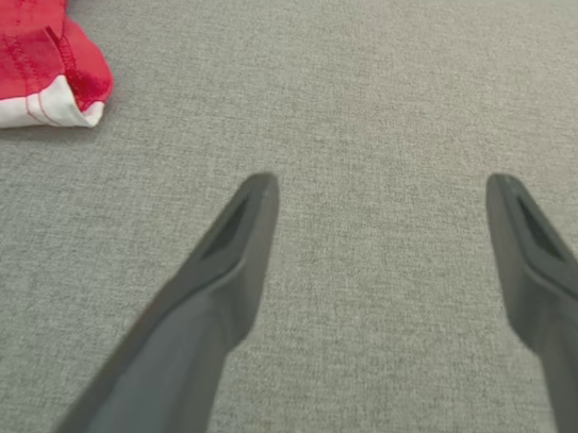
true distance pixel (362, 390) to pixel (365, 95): 0.14 metres
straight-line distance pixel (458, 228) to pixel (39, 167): 0.16 metres
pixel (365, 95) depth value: 0.25 metres
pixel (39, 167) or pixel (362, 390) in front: Pixel (362, 390)
